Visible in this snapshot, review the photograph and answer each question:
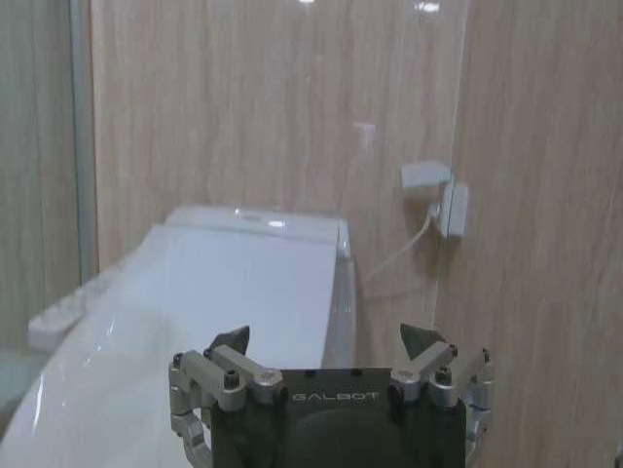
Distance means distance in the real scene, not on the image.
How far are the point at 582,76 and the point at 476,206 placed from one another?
11.63 inches

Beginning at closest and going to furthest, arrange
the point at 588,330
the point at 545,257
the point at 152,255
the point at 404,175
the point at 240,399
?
the point at 240,399, the point at 588,330, the point at 545,257, the point at 152,255, the point at 404,175

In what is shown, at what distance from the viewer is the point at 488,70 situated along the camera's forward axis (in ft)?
2.19

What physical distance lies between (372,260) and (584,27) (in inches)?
22.78

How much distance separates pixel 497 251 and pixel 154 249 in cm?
62.6

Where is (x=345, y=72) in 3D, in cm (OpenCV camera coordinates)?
(8.0, -33.8, 86.2)

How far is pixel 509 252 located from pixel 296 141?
1.865 ft

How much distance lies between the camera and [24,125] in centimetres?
79.7

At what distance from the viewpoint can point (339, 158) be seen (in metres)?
0.88

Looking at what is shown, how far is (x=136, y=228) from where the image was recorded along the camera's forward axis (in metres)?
0.92

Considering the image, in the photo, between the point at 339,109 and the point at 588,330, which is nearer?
the point at 588,330

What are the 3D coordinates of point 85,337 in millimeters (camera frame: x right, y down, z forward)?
(-351, 115, 470)

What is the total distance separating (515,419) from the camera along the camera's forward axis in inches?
18.09

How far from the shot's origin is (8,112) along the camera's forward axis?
0.76 m

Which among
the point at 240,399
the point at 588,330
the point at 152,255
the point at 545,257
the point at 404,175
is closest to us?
the point at 240,399

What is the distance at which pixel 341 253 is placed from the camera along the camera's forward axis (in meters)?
0.71

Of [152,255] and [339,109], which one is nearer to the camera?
[152,255]

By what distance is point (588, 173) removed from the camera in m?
0.37

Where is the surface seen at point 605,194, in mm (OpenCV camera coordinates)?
(315, -34, 339)

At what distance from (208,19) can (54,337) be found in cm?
69.7

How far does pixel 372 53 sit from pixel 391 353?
0.62 meters

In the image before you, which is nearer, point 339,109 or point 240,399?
point 240,399

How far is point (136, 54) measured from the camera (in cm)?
89.5
